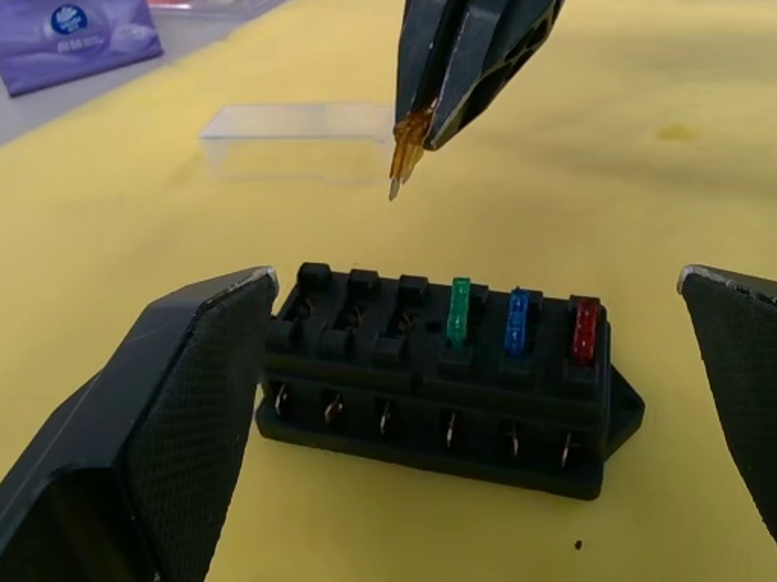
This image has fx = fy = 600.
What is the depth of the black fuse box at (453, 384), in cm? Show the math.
Physical size ~ 5.0 cm
Endpoints: (437, 470), (472, 283)
Apparent size = sqrt((472 - 437)**2 + (470 - 283)**2) = 190 px
Distance from the camera = focal length * physical size / apparent size = 600 * 5.0 / 190 = 15.8 cm
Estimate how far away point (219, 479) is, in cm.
7.7
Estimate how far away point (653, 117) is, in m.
0.309
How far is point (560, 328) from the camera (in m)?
0.159
